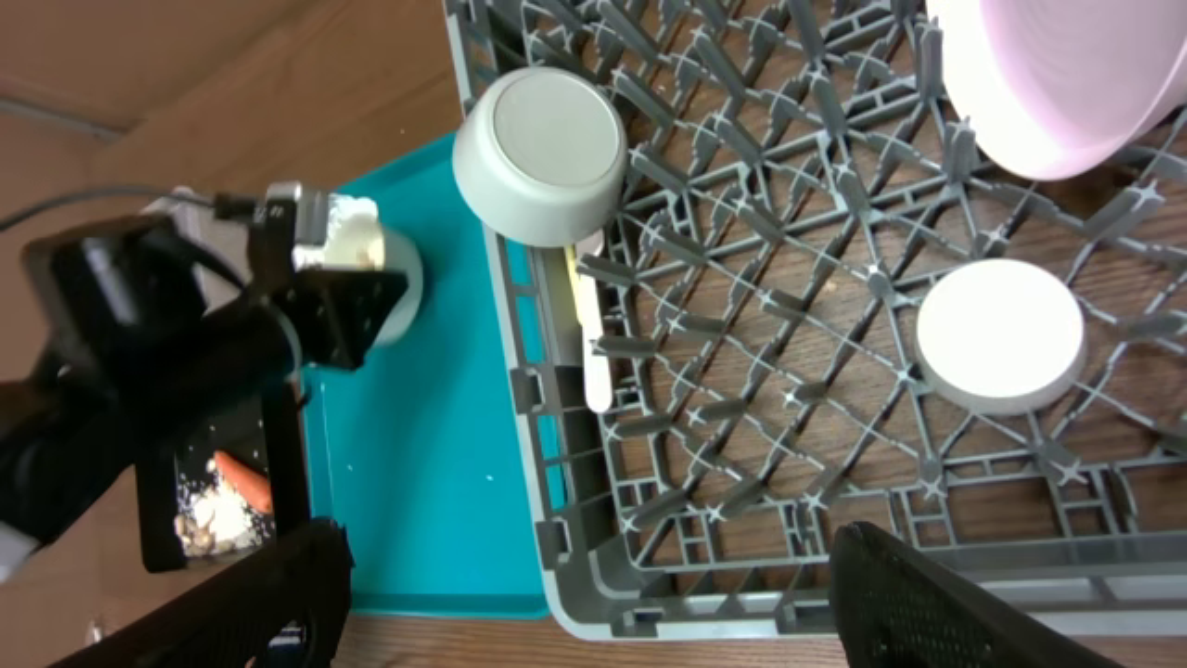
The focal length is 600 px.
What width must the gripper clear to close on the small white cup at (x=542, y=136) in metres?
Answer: 0.103
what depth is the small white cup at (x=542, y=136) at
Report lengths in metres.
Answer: 0.370
